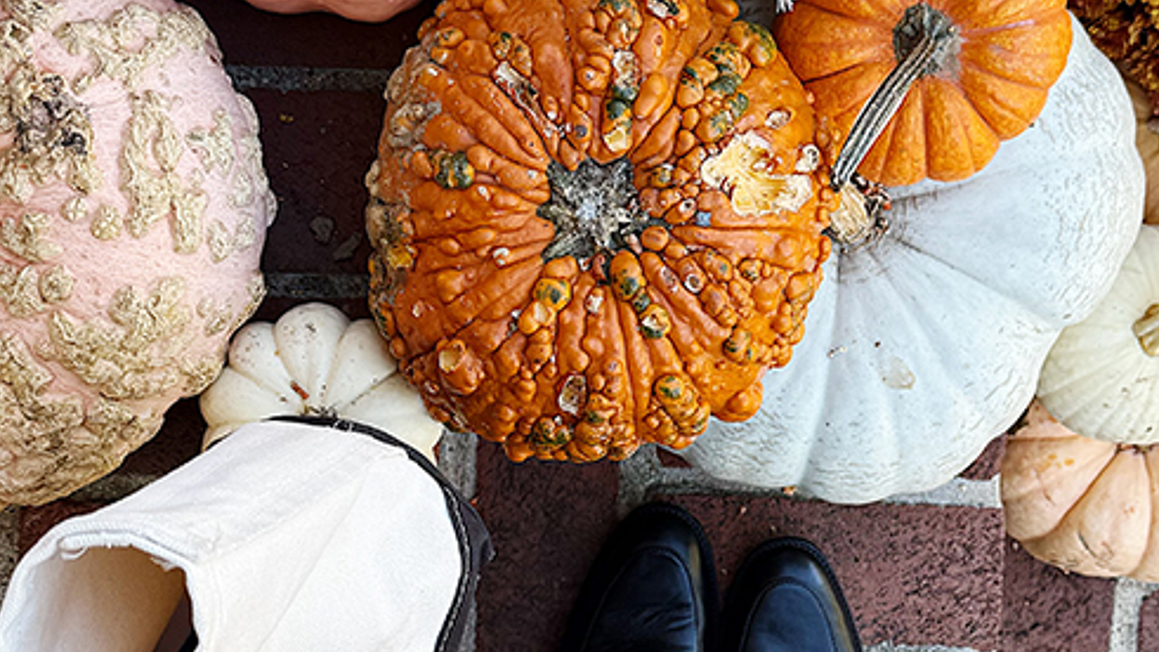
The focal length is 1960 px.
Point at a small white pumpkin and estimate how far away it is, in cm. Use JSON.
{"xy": [947, 310], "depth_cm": 117.6}
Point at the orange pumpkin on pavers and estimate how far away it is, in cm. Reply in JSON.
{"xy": [593, 209], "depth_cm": 101.1}
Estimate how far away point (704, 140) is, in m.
1.005
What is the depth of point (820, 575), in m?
1.369
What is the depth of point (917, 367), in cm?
118.5
